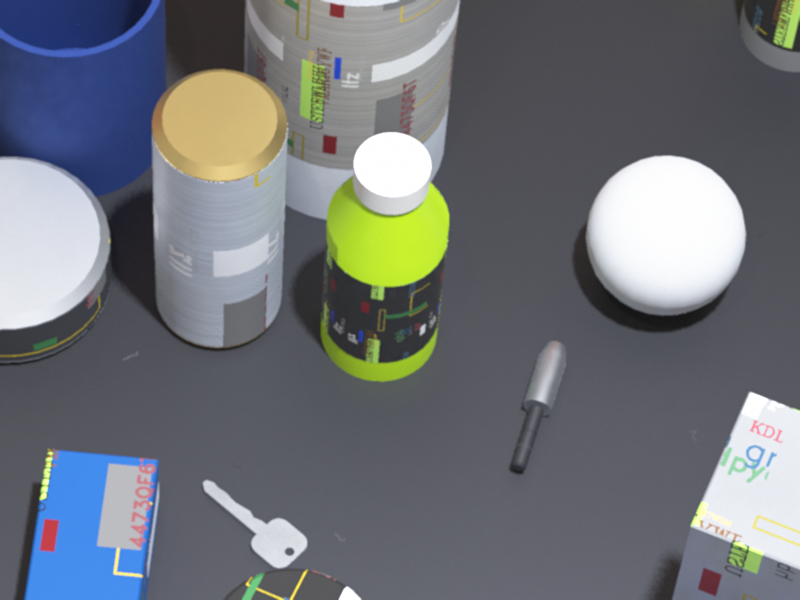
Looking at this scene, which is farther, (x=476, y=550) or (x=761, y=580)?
(x=476, y=550)

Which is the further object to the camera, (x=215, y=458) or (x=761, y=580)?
(x=215, y=458)

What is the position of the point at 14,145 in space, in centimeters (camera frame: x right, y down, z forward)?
(-16.3, -6.5, 147.2)

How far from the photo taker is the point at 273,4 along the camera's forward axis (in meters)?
1.39

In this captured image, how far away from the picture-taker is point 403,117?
1.44 meters

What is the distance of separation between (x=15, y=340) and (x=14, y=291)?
0.067 ft

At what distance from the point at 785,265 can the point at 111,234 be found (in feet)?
0.95

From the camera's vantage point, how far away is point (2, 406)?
56.64 inches

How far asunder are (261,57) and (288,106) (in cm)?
2.4

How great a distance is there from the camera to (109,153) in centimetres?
147.1

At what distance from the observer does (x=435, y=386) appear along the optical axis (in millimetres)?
1454

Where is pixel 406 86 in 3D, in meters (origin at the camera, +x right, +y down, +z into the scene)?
(0.003, -0.087, 1.420)

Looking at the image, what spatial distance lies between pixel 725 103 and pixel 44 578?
389 mm

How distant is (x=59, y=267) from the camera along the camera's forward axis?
1.43 m

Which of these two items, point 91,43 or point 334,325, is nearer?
point 334,325

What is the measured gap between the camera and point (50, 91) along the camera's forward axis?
142.6 centimetres

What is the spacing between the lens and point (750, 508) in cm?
123.7
